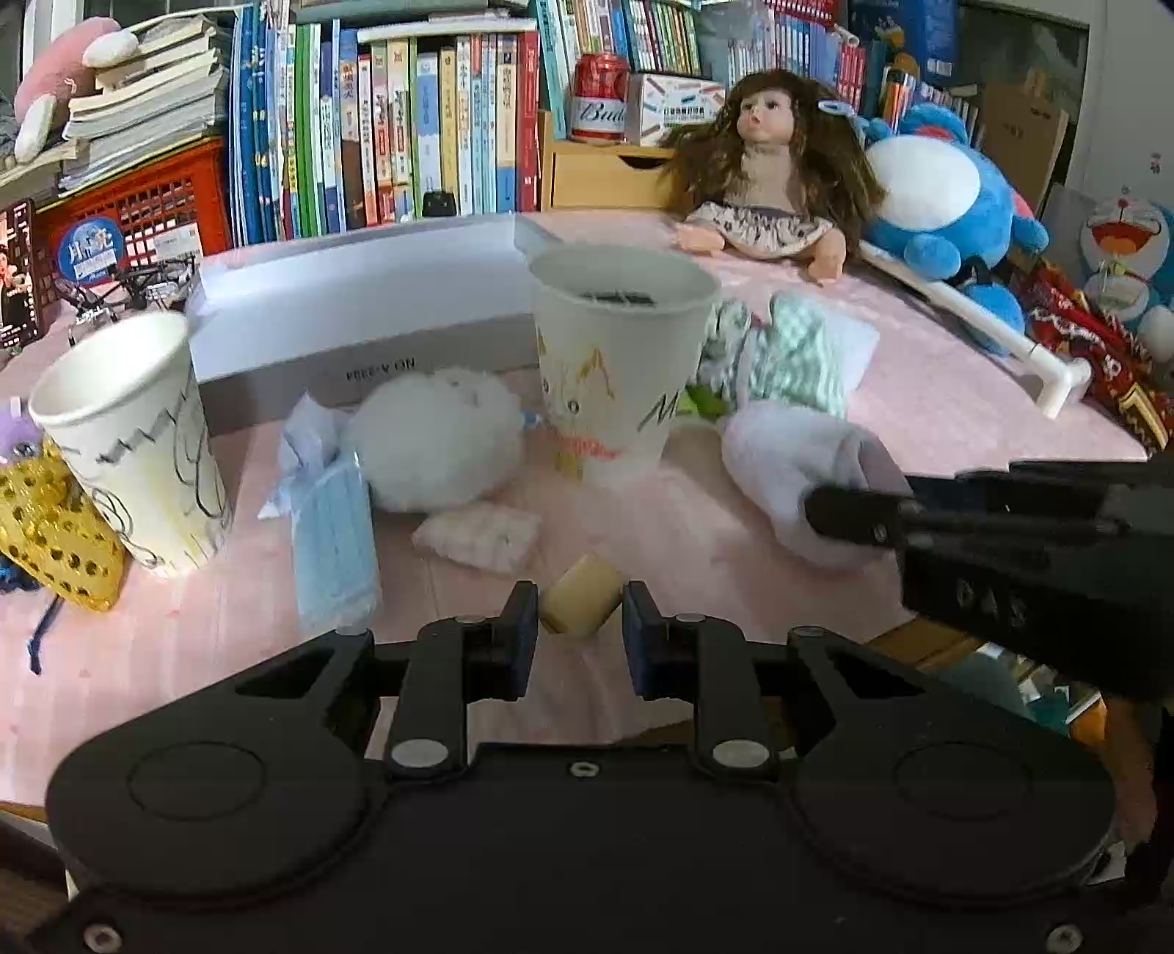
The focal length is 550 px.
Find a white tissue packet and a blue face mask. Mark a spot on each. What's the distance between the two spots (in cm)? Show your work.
White tissue packet: at (480, 536), depth ≈ 19.7 cm
Blue face mask: at (333, 536), depth ≈ 18.2 cm
Gap across the image ≈ 5.2 cm
Depth gap = 19.7 - 18.2 = 1.5 cm
Straight-line distance = √(gap across the image² + depth gap²) = √(5.2² + 1.5²) = 5.4 cm
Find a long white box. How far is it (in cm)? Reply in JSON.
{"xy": [367, 294], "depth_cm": 38.1}
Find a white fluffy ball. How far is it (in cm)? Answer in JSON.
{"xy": [432, 448], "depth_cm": 19.6}
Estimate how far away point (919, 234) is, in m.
0.429
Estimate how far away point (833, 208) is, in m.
0.476
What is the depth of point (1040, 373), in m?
0.354
